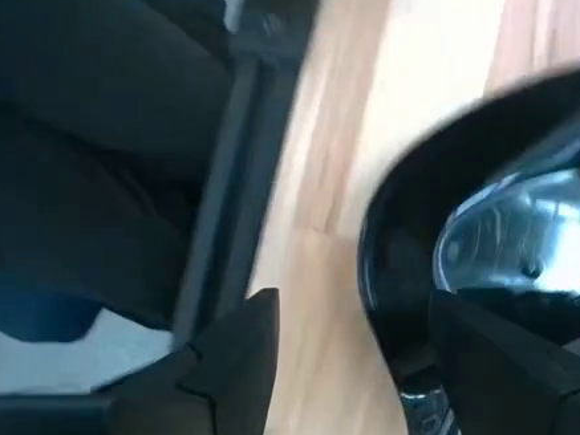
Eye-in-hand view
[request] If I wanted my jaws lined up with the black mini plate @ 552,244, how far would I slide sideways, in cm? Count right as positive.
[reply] 4.8
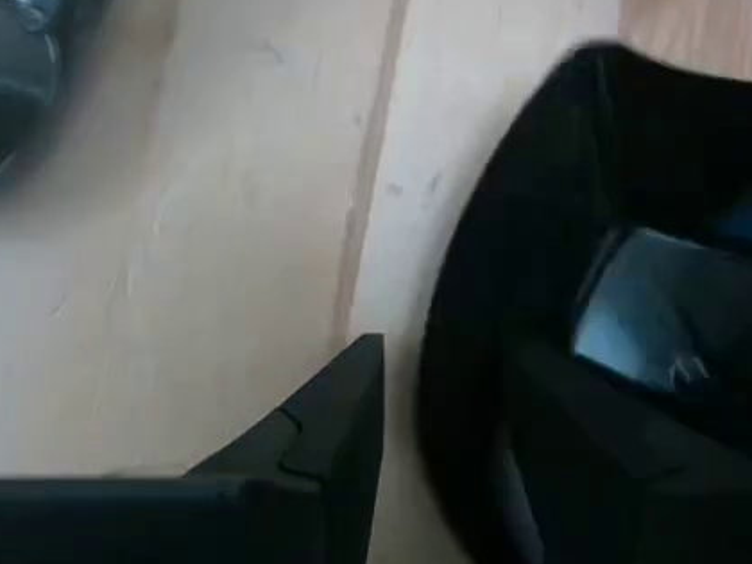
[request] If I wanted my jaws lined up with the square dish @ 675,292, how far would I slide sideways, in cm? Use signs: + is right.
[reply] 4.2
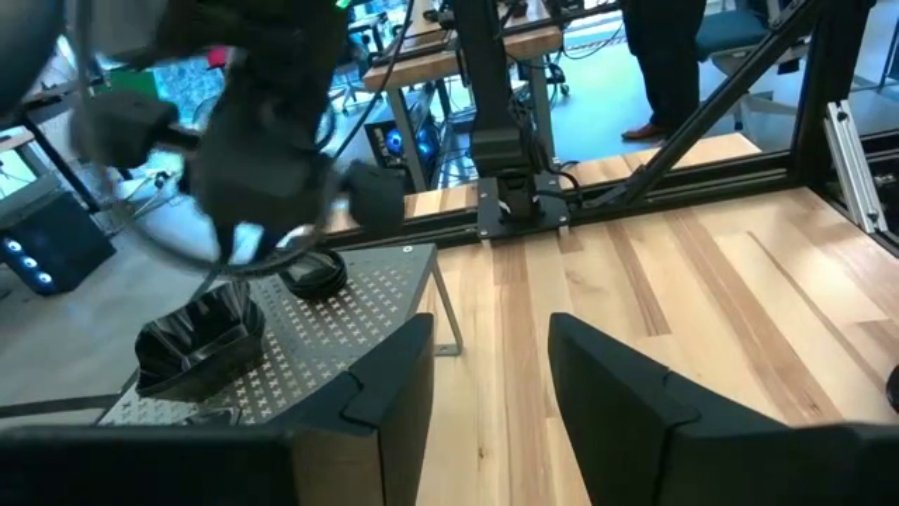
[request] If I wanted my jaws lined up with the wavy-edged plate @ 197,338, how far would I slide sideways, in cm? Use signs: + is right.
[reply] -21.0
